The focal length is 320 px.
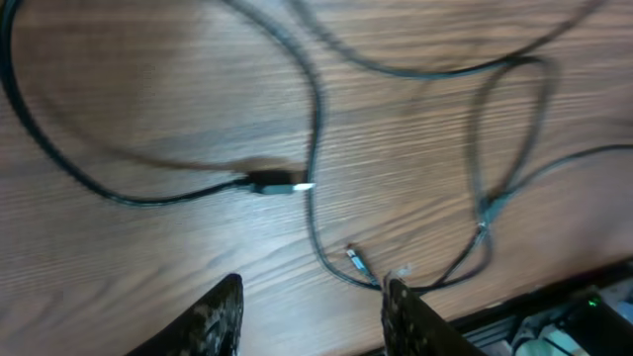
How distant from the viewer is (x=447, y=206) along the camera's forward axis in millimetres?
280

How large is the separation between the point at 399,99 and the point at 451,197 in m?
0.11

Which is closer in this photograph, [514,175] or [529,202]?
[514,175]

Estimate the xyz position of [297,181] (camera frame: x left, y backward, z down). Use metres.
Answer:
(0.014, -0.218, 0.002)

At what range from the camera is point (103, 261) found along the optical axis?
0.20m

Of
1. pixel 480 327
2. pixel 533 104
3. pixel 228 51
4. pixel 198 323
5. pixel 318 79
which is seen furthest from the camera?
pixel 480 327

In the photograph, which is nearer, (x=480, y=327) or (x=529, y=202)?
(x=529, y=202)

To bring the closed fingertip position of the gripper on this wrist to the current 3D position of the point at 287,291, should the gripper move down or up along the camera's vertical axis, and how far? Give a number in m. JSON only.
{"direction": "down", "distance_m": 0.061}

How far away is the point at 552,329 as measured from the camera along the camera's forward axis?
42.0 centimetres

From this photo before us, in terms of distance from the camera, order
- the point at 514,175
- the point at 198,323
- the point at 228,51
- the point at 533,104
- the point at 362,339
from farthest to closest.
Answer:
the point at 362,339, the point at 514,175, the point at 533,104, the point at 228,51, the point at 198,323

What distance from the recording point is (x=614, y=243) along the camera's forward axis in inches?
16.80

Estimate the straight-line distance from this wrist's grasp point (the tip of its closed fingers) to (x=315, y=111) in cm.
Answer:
12.6

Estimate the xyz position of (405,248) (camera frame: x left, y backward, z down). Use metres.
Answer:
(-0.080, -0.292, 0.064)

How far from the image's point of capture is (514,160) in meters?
0.28

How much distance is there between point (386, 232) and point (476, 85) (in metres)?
0.13

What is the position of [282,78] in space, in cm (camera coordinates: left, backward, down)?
(2.0, -18.0, -5.6)

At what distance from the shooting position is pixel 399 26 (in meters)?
0.19

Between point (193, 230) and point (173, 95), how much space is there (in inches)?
3.57

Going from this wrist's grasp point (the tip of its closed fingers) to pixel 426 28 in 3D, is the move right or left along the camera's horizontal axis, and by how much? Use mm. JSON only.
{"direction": "right", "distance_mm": 66}

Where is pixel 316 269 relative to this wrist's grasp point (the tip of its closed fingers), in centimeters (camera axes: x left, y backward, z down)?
(-0.1, -17.4, 4.2)

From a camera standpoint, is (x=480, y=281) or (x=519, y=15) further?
(x=480, y=281)

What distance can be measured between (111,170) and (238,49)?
0.10 meters

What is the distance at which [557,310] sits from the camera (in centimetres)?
40.2

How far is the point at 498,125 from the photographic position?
25.0cm

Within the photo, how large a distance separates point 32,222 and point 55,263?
1.24 inches

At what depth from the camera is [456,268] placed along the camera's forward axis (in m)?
0.34

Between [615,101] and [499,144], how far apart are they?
12.0cm
